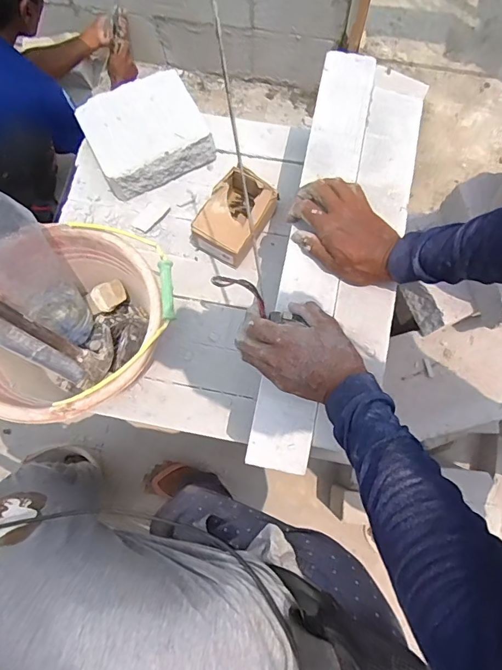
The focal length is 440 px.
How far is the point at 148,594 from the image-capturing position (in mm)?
423

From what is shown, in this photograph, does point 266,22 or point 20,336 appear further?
point 266,22

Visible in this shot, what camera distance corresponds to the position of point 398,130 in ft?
2.00

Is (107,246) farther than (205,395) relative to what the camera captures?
No

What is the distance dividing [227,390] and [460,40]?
1.54 metres

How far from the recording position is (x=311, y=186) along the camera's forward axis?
55.0 centimetres

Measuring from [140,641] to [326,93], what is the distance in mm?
699

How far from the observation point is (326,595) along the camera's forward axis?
1.434 feet

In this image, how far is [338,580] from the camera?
46.1cm

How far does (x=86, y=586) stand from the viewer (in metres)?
0.42

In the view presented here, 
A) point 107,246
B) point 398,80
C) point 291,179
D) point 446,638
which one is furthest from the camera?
point 398,80

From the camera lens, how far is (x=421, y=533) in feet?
1.05

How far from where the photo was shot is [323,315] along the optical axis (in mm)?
490

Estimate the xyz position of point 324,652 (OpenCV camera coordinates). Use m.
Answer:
(0.063, 0.271, 0.373)

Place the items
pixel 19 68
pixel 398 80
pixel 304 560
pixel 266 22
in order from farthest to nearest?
1. pixel 398 80
2. pixel 266 22
3. pixel 19 68
4. pixel 304 560

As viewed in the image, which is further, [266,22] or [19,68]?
[266,22]

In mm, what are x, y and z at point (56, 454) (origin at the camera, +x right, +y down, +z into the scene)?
(-500, 308, 1127)

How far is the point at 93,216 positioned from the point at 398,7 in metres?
1.45

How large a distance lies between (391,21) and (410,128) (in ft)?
4.03

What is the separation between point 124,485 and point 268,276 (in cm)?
77.8

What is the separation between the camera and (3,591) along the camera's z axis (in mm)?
422

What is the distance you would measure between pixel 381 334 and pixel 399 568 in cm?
29.7

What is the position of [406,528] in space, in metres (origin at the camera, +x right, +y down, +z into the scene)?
(0.116, 0.144, 0.326)
